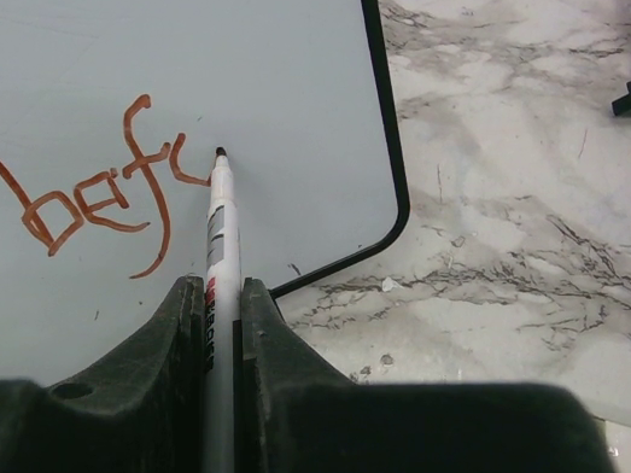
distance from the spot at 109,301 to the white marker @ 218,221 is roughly 8.3 centimeters
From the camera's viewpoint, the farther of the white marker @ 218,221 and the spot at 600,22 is the spot at 600,22.
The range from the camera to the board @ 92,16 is 15.3 centimeters.
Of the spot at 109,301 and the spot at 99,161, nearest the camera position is the spot at 99,161.
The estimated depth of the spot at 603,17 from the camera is 33.3 centimeters.
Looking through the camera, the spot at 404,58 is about 31.7 centimeters away.
